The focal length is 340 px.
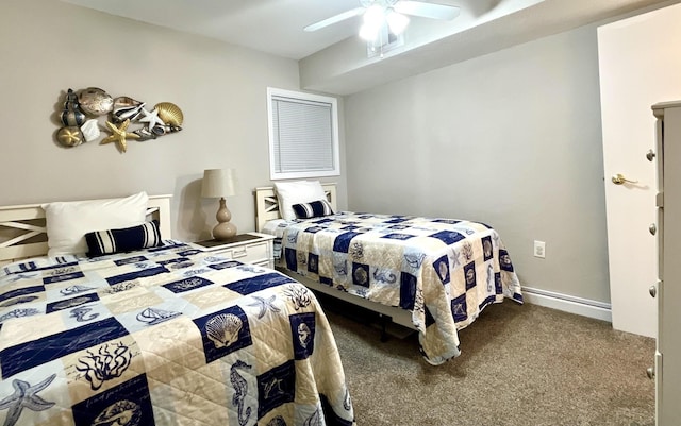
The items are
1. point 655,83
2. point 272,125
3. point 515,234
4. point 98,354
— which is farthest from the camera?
point 272,125

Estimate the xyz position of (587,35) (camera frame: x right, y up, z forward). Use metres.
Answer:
(1.75, 1.25, 2.42)

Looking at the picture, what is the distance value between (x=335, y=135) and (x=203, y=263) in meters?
2.77

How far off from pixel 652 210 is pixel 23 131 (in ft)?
13.3

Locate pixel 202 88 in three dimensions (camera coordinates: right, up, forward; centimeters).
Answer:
(-123, 111, 306)

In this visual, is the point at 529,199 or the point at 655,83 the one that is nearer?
the point at 655,83

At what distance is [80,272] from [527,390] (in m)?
2.36

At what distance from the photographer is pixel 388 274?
215cm

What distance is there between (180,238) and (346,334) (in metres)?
1.66

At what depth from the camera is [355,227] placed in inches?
108

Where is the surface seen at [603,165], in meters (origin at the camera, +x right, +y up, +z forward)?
(1.82, 0.33, 2.38)

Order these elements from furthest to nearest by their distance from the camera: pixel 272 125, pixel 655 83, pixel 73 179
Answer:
pixel 272 125 → pixel 73 179 → pixel 655 83

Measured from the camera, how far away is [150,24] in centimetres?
276

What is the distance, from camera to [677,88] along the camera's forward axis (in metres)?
1.99

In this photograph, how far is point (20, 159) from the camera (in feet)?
7.38

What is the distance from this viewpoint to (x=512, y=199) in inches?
115

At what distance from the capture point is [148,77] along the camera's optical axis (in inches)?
109

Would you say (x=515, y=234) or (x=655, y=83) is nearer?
(x=655, y=83)

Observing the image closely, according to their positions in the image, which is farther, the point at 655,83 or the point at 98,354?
the point at 655,83

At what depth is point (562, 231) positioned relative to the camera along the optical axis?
2668mm

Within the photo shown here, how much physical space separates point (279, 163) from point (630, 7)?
9.86 feet

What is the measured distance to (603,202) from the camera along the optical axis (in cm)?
245

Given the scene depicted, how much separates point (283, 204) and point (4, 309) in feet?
7.48
